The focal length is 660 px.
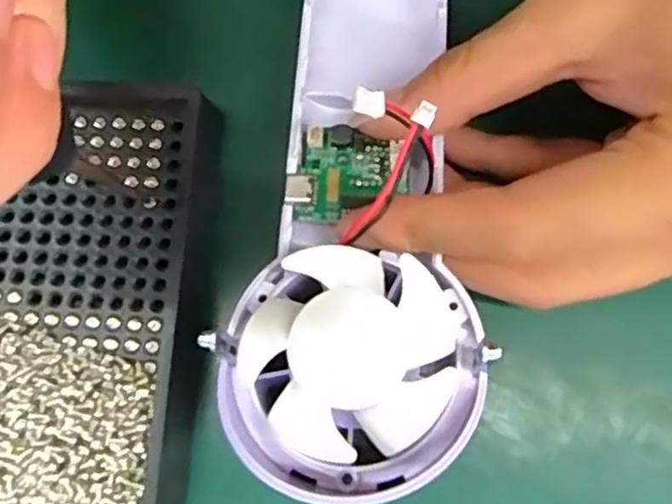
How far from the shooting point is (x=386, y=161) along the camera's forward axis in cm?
18.0

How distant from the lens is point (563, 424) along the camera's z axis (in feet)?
0.621

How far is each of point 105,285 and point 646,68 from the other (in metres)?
0.151

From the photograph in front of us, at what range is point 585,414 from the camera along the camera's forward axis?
188 mm

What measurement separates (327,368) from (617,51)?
0.314 feet

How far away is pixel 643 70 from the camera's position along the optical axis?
138mm

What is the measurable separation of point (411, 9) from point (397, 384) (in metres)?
0.121

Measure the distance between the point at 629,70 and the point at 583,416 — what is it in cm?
9.9

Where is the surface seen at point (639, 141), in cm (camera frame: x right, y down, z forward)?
(6.2, -2.3, 13.2)

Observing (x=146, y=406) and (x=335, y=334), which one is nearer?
(x=335, y=334)

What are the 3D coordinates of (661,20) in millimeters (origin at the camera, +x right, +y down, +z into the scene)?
(70, -50, 137)

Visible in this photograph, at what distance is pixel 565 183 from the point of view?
5.40 inches

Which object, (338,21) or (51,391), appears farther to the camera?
(338,21)

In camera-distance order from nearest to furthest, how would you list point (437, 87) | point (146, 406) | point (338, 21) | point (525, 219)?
point (525, 219) < point (437, 87) < point (146, 406) < point (338, 21)

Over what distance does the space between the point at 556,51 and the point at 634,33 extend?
17 millimetres

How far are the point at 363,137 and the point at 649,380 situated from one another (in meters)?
0.106

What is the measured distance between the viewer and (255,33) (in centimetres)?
22.5

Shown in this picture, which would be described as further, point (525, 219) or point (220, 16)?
point (220, 16)

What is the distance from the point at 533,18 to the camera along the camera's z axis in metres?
0.156

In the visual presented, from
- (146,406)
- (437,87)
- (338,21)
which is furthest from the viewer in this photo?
(338,21)

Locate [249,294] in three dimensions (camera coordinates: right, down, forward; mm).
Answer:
(-22, 11, 172)

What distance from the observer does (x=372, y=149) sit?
0.181m

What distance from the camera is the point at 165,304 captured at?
192 mm
